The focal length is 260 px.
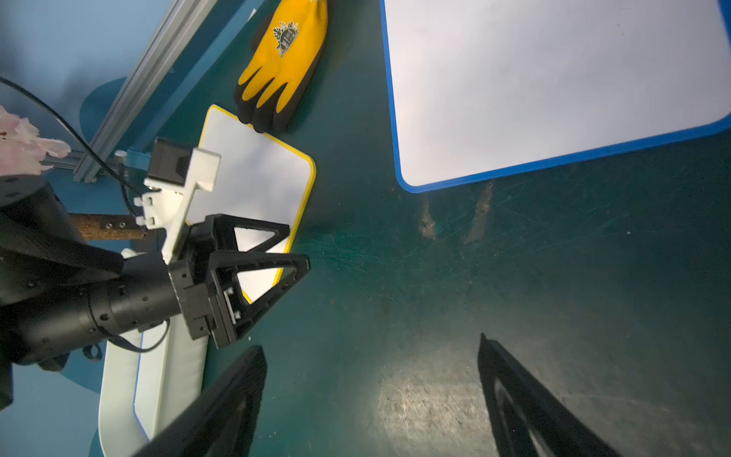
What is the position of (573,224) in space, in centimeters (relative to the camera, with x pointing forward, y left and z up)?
(17.5, -14.3, -0.4)

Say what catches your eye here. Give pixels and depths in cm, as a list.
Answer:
- blue-framed whiteboard [553, 79]: 18.5 cm
- yellow work glove [285, 67]: 31.5 cm

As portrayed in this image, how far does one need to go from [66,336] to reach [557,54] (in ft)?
1.351

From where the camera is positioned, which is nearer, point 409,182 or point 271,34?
point 409,182

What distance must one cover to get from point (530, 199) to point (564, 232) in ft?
0.096

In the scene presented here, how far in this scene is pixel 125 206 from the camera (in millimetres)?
693

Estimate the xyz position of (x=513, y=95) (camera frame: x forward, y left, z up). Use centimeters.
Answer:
(19.9, -11.5, 8.8)

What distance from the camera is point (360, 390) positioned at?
0.258 m

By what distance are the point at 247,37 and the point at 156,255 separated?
35.4cm

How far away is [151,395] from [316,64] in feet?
2.120

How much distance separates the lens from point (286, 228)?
0.290 meters

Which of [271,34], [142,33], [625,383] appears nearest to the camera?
[625,383]

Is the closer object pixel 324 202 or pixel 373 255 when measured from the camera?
pixel 373 255

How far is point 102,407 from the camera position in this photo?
1.650 feet

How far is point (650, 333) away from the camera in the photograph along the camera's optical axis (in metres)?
0.153

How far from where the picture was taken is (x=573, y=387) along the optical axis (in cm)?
17.0

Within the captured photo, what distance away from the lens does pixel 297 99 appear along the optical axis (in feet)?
1.067

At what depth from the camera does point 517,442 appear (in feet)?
0.256
